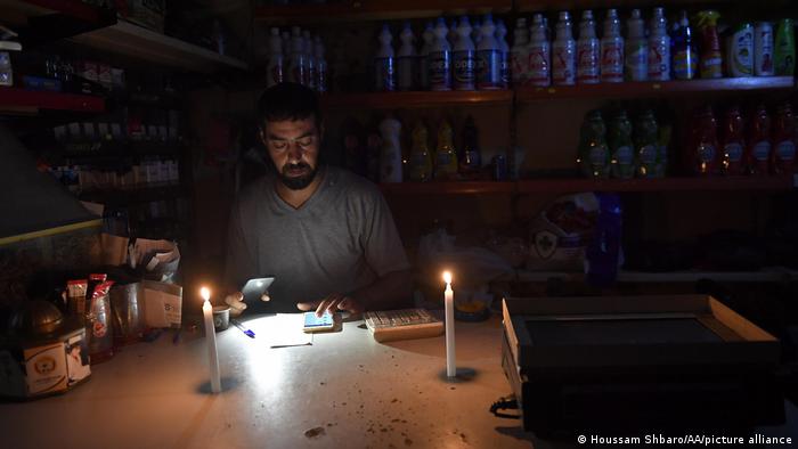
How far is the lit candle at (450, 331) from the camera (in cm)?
119.1
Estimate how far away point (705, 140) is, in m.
2.56
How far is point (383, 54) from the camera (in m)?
2.60
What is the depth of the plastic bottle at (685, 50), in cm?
242.8
